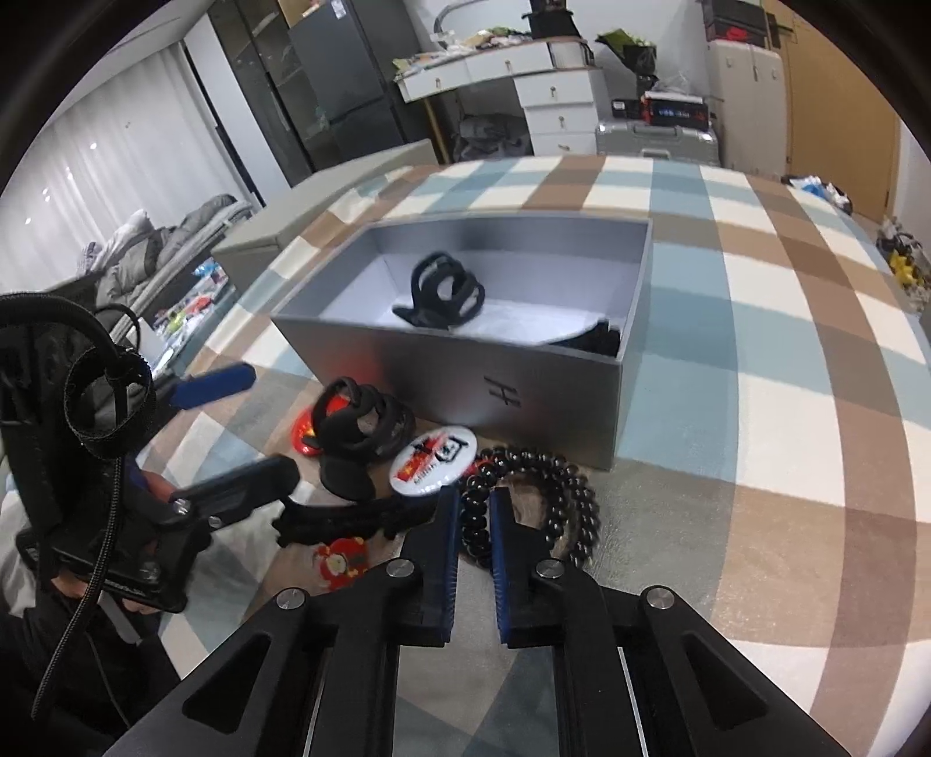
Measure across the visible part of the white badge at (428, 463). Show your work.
Actual span ≈ 4.3 cm
Edges: (389, 483), (476, 439)
Apparent span = √((476 − 389)² + (483 − 439)²) = 97 px
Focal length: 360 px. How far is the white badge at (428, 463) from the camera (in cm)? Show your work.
Distance from the camera = focal length × actual span / apparent span = 360 × 4.3 / 97 = 16.0 cm
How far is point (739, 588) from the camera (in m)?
0.09
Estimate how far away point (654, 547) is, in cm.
11.5
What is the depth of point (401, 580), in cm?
7.4
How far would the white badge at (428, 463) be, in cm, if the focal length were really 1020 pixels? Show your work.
Distance from the camera = focal length × actual span / apparent span = 1020 × 4.3 / 97 = 45.2 cm
